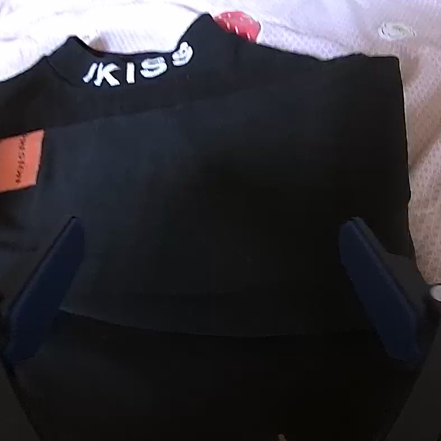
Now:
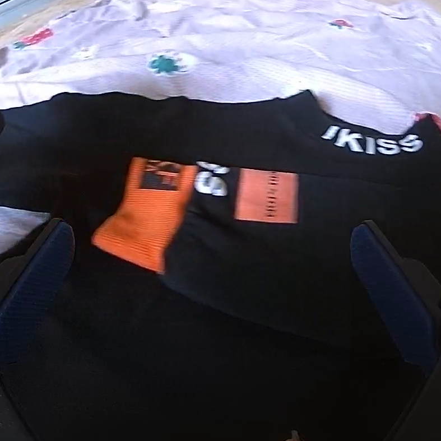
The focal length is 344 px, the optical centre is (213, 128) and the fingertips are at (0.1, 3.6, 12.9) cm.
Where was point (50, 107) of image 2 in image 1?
out of view
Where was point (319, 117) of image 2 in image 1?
[83, 60]
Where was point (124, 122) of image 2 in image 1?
out of view
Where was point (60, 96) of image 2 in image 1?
out of view
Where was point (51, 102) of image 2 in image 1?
out of view
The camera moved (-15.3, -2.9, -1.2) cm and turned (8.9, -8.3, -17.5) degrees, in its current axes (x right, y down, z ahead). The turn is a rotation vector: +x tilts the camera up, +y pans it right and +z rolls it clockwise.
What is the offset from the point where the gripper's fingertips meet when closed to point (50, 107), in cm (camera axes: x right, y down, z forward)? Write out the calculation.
Same point in image 1: out of view, so can't triangulate
Depth by eye ≈ 32.0 cm
Right of the camera ≈ -16.4 cm
Down from the camera ≈ -2.1 cm
Offset = (right, down, depth) - fingertips = (-16.4, -2.1, 32.0) - (0.1, 3.6, 12.9) = (-16.5, -5.7, 19.1) cm
Is that point where the fingertips would close? no
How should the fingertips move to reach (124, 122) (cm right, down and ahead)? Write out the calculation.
Same point in image 1: out of view, so can't triangulate
Depth by eye ≈ 30.4 cm
Right of the camera = (x - centre x) * depth / focal length = (124 - 213) * 30.4 / 344 = -7.9 cm
Down from the camera = (y - centre y) * depth / focal length = (122 - 128) * 30.4 / 344 = -0.5 cm
Offset = (right, down, depth) - fingertips = (-7.9, -0.5, 30.4) - (0.1, 3.6, 12.9) = (-8.0, -4.1, 17.5) cm
Is that point where the fingertips would close? no
